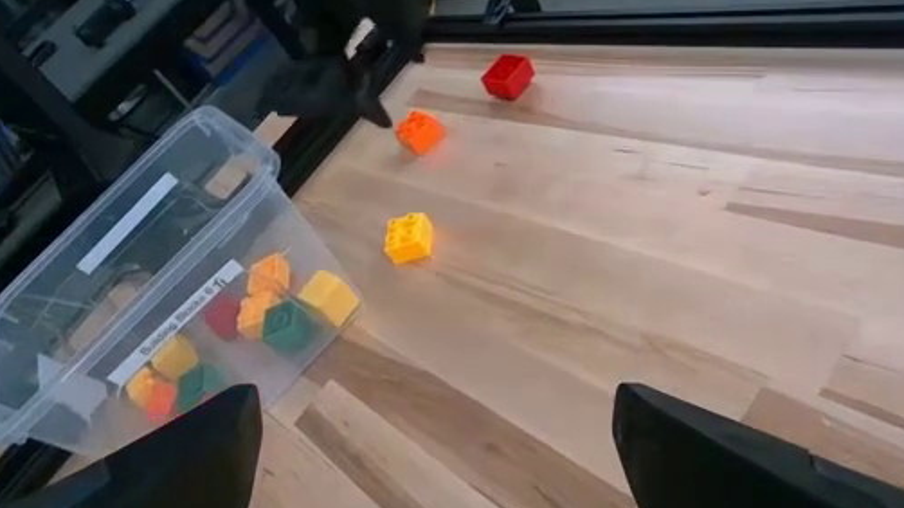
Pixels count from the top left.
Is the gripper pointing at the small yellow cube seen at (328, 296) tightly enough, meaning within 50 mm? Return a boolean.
False

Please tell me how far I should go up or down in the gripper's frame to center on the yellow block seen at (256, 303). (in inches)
3.2 down

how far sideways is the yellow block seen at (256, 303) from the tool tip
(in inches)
3.9 left

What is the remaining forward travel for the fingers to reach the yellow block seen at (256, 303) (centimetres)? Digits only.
27.4

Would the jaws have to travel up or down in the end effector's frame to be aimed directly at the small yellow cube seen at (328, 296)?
down

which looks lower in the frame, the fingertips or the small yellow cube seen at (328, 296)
The fingertips

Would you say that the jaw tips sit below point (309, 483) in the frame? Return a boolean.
False

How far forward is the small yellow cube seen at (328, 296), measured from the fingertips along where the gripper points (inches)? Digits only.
12.5

